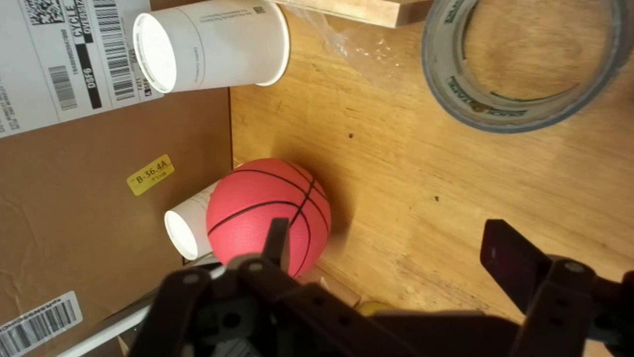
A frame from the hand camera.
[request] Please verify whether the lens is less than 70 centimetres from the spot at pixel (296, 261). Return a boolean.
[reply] True
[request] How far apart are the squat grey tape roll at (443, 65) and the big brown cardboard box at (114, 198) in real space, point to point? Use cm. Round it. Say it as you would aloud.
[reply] Thirty-two centimetres
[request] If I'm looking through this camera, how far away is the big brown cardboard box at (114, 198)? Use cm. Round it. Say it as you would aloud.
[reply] Thirty-five centimetres
